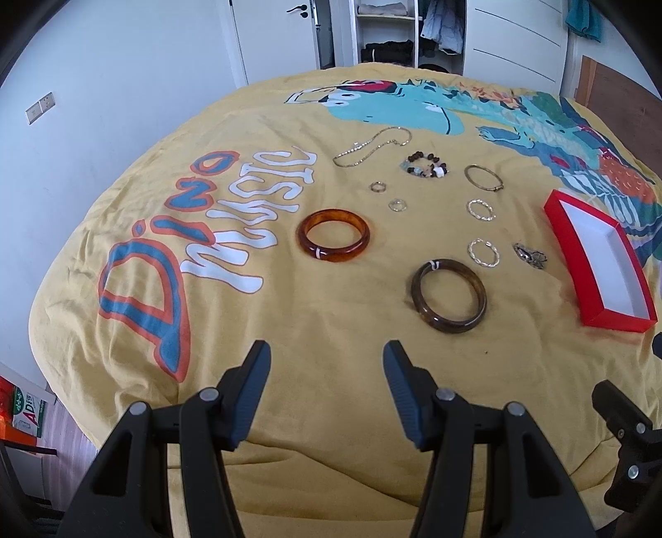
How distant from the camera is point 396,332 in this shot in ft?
0.650

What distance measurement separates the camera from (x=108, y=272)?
10.24 inches

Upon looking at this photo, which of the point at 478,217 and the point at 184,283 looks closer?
the point at 184,283

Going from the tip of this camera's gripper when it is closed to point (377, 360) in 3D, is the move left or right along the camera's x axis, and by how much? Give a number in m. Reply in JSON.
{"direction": "right", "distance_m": 0.038}

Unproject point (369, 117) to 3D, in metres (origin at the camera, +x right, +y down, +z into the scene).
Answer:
(0.089, -0.345, 0.459)

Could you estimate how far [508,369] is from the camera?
0.547 feet

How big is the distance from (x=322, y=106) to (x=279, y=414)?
630mm

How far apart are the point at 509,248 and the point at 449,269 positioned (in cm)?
10.0

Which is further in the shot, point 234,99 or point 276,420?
point 234,99

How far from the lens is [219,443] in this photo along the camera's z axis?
0.197 ft

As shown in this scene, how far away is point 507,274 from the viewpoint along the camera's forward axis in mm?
223

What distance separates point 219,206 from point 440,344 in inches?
11.89

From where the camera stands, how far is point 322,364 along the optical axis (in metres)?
0.187

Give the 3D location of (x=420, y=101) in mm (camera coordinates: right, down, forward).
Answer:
(258, -491, 541)

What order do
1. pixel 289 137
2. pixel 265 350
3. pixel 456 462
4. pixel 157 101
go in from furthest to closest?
pixel 157 101
pixel 289 137
pixel 265 350
pixel 456 462

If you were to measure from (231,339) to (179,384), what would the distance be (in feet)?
0.214

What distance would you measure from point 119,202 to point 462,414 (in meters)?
0.622

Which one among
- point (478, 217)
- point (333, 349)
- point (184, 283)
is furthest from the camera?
point (478, 217)

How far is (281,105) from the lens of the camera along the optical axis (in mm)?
559

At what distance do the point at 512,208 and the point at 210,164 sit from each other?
19.70 inches

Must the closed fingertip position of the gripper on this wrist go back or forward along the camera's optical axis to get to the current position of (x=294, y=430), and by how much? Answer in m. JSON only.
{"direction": "forward", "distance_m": 0.027}

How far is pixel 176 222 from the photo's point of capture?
0.296 metres

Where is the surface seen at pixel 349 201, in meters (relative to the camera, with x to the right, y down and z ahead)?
(0.027, -0.095, 0.301)

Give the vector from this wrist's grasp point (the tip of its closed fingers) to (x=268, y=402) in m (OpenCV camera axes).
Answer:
(-0.044, 0.057, 0.040)

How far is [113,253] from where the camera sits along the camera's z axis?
282 mm

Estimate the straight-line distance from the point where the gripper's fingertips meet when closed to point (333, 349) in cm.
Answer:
6.6

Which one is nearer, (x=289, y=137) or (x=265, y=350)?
(x=265, y=350)
